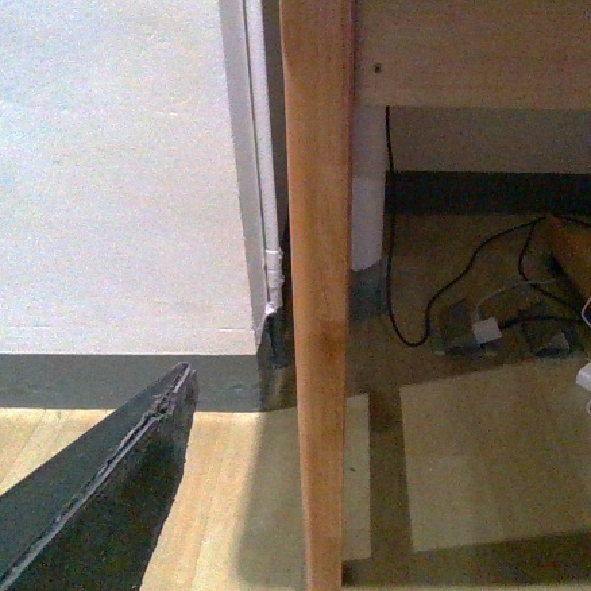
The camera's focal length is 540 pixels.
Please say distance from gripper finger tip until the slim wooden desk leg seen at column 320, row 281. I need it in cm.
=> 26.6
